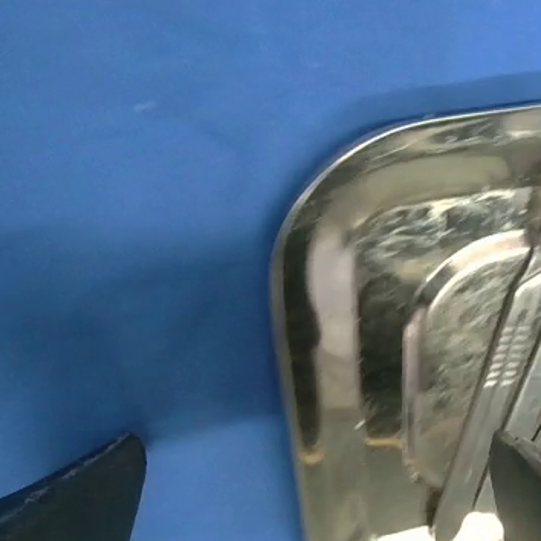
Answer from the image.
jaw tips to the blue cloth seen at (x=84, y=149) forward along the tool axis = 0.026m.
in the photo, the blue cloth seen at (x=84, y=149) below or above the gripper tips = Above.
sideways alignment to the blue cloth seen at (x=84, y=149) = Left 0.044m.
